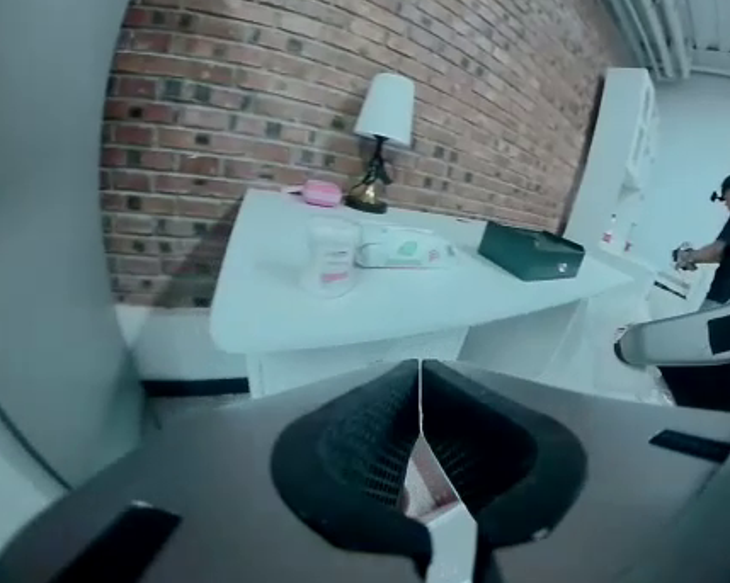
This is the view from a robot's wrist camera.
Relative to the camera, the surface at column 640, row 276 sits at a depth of 102.8 cm.
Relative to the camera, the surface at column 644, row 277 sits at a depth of 101.4 cm.
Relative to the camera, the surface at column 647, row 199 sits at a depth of 143.3 cm.
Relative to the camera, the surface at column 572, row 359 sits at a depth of 102.7 cm.
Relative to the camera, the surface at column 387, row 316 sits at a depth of 28.8 cm.
